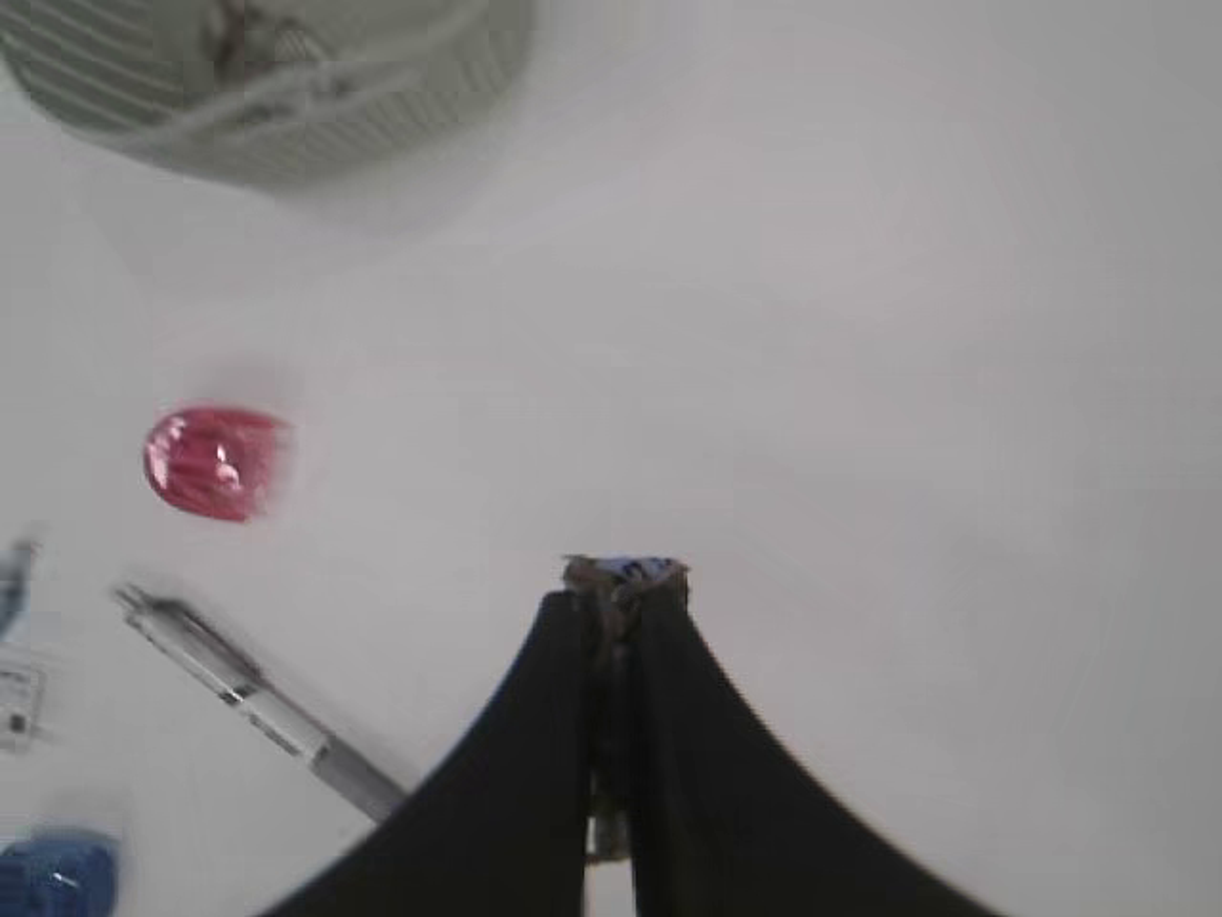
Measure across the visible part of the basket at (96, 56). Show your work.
Physical size ≈ 13.6 cm
Edges: (27, 91), (499, 91)
Size in the image = 499 - 27 = 472 px
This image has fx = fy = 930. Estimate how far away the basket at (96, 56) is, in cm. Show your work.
Distance from the camera = focal length * physical size / size in the image = 930 * 13.6 / 472 = 26.8 cm
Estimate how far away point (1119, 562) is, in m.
0.32
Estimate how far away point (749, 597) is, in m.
0.33
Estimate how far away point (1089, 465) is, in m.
0.32
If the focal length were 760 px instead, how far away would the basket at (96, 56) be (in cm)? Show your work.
Distance from the camera = focal length * physical size / size in the image = 760 * 13.6 / 472 = 21.9 cm
